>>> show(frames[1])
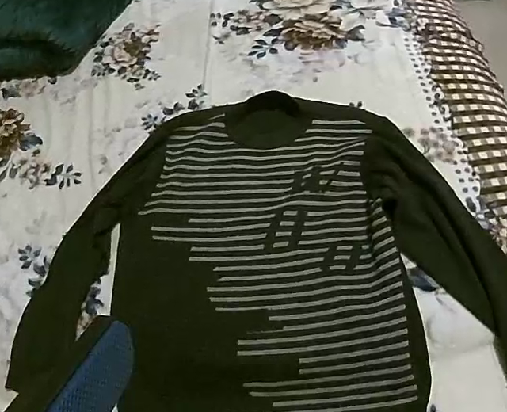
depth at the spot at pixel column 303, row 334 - 0.66 m
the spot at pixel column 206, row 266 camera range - 0.73 m
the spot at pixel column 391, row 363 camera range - 0.62 m
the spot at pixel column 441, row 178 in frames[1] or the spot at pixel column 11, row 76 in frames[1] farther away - the spot at pixel column 11, row 76 in frames[1]
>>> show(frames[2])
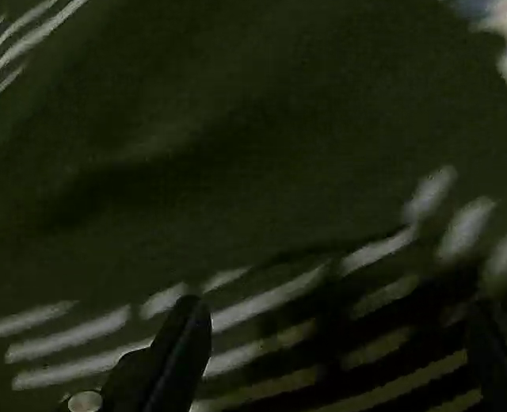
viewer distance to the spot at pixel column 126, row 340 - 0.19 m
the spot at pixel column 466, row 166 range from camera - 0.14 m
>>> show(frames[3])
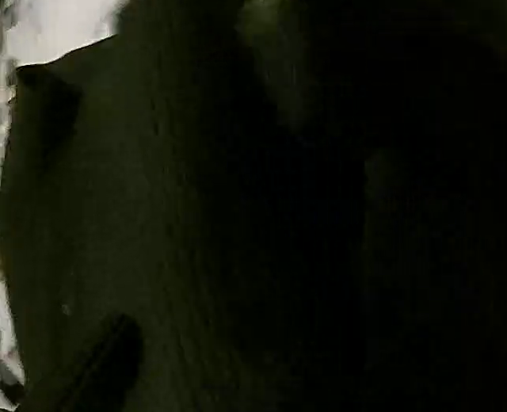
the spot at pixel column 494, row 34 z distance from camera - 0.09 m
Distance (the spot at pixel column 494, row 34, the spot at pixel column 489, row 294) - 0.06 m
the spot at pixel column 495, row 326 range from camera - 0.09 m
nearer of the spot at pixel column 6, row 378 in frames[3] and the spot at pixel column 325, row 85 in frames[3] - the spot at pixel column 325, row 85 in frames[3]
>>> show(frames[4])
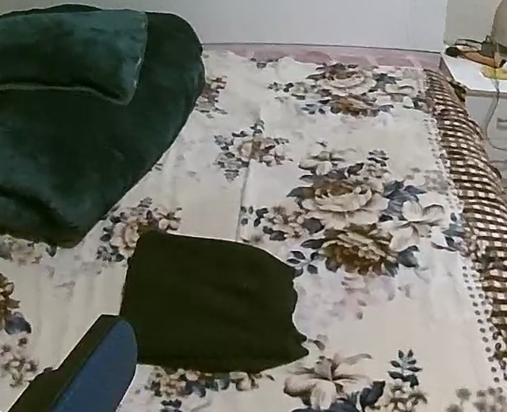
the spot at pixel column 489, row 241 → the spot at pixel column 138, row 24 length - 1.05 m
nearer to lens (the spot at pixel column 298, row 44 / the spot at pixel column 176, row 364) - the spot at pixel column 176, row 364
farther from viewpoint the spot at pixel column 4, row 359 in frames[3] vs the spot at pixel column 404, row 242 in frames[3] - the spot at pixel column 4, row 359 in frames[3]
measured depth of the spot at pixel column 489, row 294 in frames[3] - 0.09 m
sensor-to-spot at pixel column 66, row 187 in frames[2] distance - 0.20 m
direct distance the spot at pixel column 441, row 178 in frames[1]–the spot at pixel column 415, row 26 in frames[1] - 0.43 m
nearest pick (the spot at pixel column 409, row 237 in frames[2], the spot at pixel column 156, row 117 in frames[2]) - the spot at pixel column 409, row 237 in frames[2]
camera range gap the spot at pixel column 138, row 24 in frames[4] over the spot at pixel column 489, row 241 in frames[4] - 0.36 m
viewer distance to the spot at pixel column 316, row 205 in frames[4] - 1.02 m
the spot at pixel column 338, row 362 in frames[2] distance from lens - 0.15 m
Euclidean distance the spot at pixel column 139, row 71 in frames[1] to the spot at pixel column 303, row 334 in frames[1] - 0.65 m
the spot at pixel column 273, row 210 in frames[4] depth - 1.01 m
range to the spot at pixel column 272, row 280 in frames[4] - 0.87 m
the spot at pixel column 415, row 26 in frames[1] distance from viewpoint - 0.96 m
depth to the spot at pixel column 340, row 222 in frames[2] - 0.15 m
